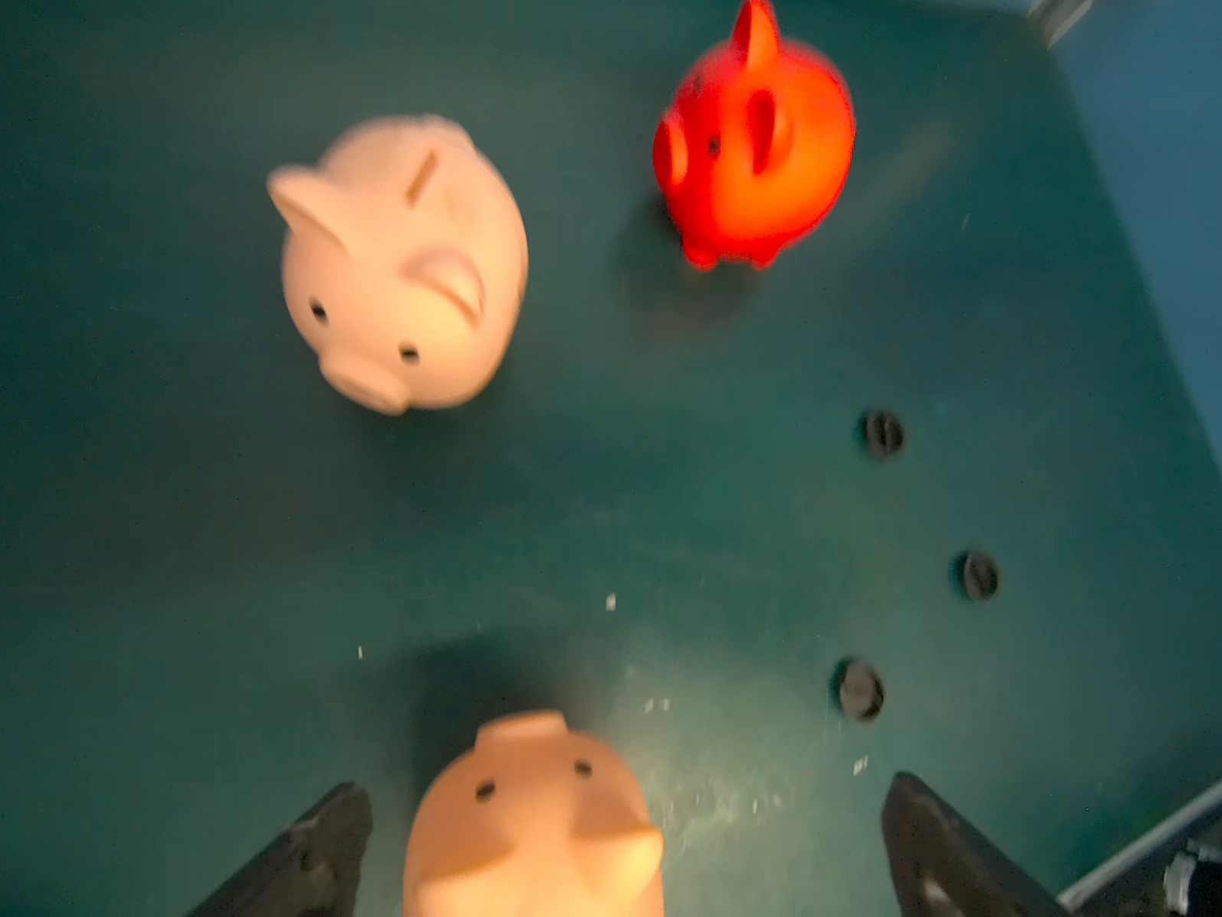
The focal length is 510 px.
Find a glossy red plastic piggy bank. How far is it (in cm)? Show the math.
Position in the image: (754, 135)
Endpoints: (677, 90), (827, 212)
Span in the image = √((827 − 677)² + (212 − 90)²) = 193 px
Physical span ≈ 10.9 cm
Distance from the camera = focal length × physical span / span in the image = 510 × 10.9 / 193 = 28.8 cm
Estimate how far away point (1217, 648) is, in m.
0.432
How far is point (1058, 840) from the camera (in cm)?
34.9
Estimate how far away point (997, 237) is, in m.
0.451
